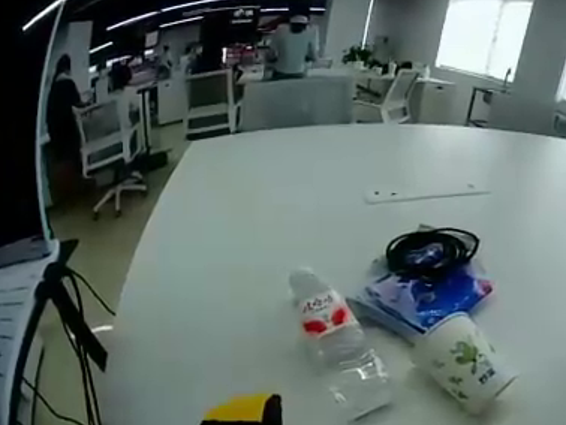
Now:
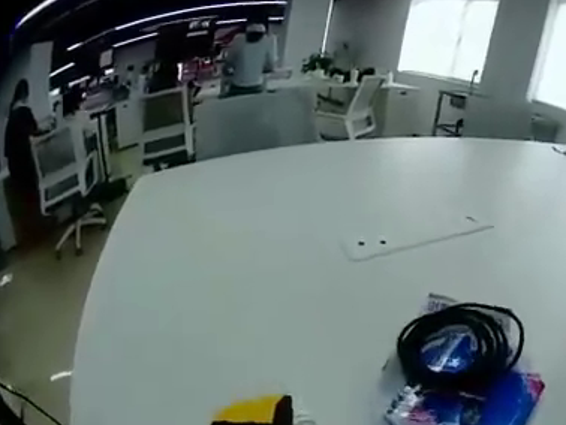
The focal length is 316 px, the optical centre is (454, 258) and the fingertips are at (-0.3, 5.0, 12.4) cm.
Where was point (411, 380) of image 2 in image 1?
[391, 271]
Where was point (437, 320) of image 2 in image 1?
[420, 239]
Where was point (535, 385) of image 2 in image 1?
[484, 287]
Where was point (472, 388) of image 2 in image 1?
[431, 275]
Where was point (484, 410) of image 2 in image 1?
[439, 294]
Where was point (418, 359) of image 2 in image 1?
[401, 259]
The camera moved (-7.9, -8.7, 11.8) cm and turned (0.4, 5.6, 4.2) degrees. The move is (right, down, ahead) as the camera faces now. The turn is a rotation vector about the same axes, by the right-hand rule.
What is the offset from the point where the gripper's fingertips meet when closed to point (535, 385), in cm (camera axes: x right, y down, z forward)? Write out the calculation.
Match in image 1: (484, 287)
Lens distortion: too large to triangulate
Estimated depth: about 28.3 cm
Right of the camera: about 7.8 cm
Down from the camera: about 12.3 cm
Offset = (right, down, depth) - fingertips = (7.8, 12.3, 28.3) - (-0.3, 5.0, 12.4) = (8.1, 7.3, 15.9) cm
Would closing now pinch that exact spot? no
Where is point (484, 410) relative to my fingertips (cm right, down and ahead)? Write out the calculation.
Match in image 1: (439, 294)
Lens distortion: too large to triangulate
Estimated depth: about 25.4 cm
Right of the camera: about 2.6 cm
Down from the camera: about 13.4 cm
Offset = (right, down, depth) - fingertips = (2.6, 13.4, 25.4) - (-0.3, 5.0, 12.4) = (2.9, 8.4, 13.0) cm
Would closing now pinch that exact spot? no
